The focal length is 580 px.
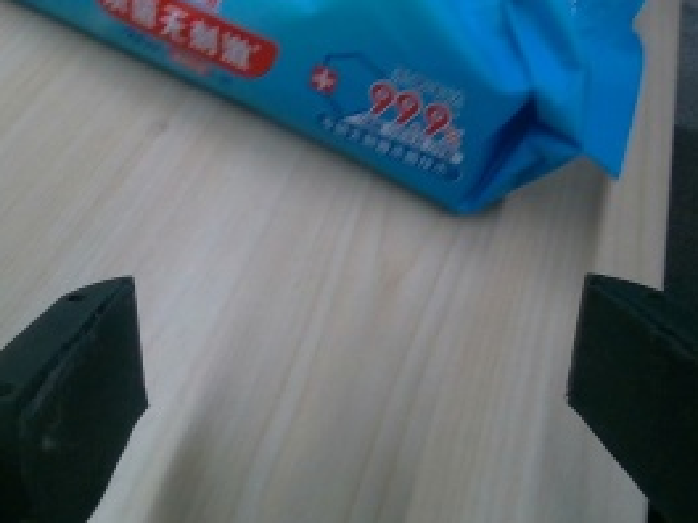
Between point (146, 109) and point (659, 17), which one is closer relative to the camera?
point (146, 109)

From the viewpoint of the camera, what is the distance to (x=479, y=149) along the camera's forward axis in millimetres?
150

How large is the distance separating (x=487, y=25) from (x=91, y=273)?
11.5 cm

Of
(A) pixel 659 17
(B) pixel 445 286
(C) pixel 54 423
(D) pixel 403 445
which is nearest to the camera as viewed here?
(C) pixel 54 423

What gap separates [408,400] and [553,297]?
5.3 centimetres

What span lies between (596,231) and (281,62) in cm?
10.4

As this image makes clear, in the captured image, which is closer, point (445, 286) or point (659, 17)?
point (445, 286)

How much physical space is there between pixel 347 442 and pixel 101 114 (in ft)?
0.390

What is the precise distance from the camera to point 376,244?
16.1cm

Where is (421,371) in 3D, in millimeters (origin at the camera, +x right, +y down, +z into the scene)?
(18, 27, 144)

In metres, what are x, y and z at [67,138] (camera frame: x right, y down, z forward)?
(-0.082, -0.036, 0.161)

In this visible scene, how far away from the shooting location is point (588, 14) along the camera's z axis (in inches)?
6.48

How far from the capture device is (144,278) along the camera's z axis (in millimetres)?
144

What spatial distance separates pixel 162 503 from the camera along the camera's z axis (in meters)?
0.119

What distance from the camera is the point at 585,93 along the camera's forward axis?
14.4cm

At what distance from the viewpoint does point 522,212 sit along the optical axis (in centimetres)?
17.5

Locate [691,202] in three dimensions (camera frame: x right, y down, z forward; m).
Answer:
(0.150, -0.026, 0.264)

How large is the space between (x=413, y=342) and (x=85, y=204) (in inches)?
3.75

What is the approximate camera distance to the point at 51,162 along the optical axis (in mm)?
156

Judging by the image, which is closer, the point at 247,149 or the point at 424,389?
the point at 424,389

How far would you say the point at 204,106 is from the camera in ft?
0.576

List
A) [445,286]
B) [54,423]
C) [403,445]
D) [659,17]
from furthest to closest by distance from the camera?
[659,17]
[445,286]
[403,445]
[54,423]

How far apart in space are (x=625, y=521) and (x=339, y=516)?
66 mm
